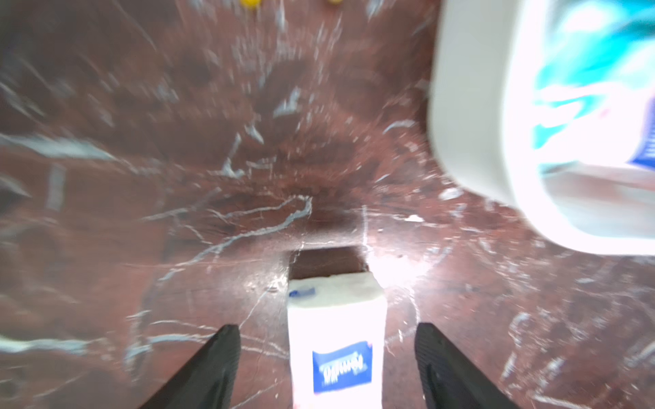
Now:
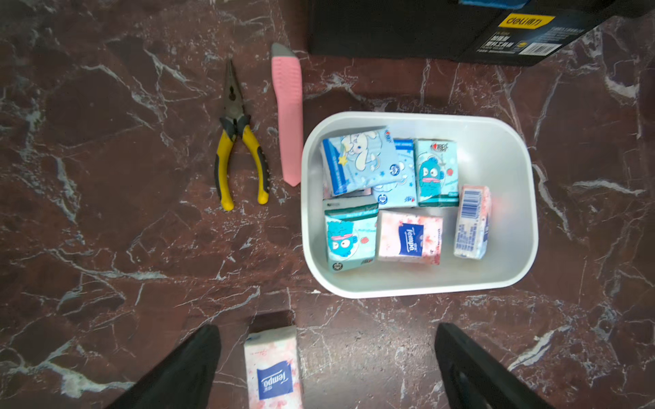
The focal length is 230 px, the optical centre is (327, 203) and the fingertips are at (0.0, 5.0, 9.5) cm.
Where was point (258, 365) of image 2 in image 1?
[314, 347]
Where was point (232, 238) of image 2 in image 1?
[256, 86]
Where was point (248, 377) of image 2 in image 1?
[293, 356]
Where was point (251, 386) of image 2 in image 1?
[300, 373]
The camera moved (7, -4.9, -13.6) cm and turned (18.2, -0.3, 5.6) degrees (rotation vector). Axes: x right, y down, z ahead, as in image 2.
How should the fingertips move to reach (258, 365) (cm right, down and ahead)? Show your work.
In image 1: (314, 347)
Lens distortion: small
Without the rotation = (314, 347) rotated by (-18.2, 0.3, -5.6) degrees = (334, 480)
Disparity in y = 480 - 365 = 115 px
Pixels from centre = 480 - 203 = 277 px
Depth = (focal length * move down - pixels from centre * move ahead) / disparity = (230 * (-4.9) - 277 * (-13.6)) / 115 = (-1127 - (-3767.2)) / 115 = 2640.2 / 115 = 23.0 cm
Right of the camera ≈ -6.9 cm
Down from the camera ≈ 15.3 cm
Offset = (right, down, depth) - fingertips = (-6.9, 15.3, 23.0) - (0.0, 5.0, 9.5) = (-6.9, 10.3, 13.5) cm
Would closing now pinch that exact spot? no
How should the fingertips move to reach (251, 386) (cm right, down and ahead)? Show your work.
In image 1: (300, 373)
Lens distortion: small
Without the rotation = (300, 373) rotated by (-18.2, 0.3, -5.6) degrees = (319, 530)
Disparity in y = 530 - 386 = 144 px
Pixels from centre = 530 - 203 = 327 px
Depth = (focal length * move down - pixels from centre * move ahead) / disparity = (230 * (-4.9) - 327 * (-13.6)) / 144 = (-1127 - (-4447.2)) / 144 = 3320.2 / 144 = 23.1 cm
Right of the camera ≈ -7.6 cm
Down from the camera ≈ 17.3 cm
Offset = (right, down, depth) - fingertips = (-7.6, 17.3, 23.1) - (0.0, 5.0, 9.5) = (-7.6, 12.3, 13.6) cm
Would closing now pinch that exact spot? no
